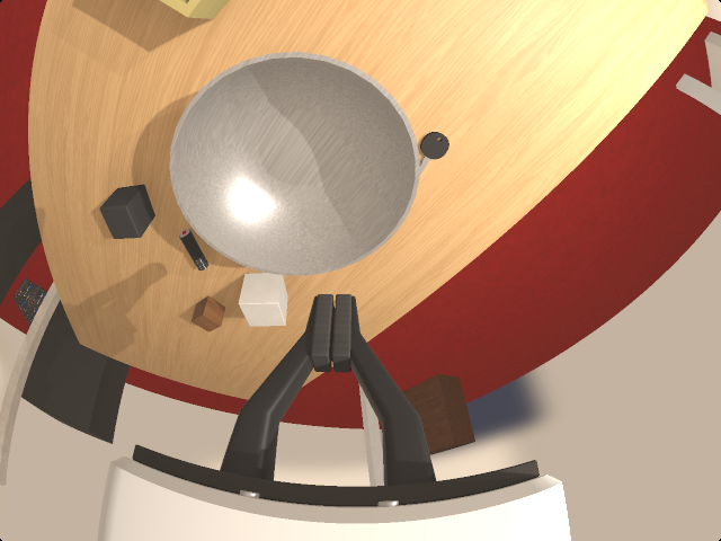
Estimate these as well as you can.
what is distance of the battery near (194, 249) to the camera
25.8 centimetres.
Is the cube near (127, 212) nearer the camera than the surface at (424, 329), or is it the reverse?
The cube near (127, 212).
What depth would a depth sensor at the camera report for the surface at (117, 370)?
116.1 centimetres.
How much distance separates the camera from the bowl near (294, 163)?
21.6 centimetres.
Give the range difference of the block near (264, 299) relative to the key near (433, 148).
6.7 centimetres.
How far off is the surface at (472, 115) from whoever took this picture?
19.8 centimetres.
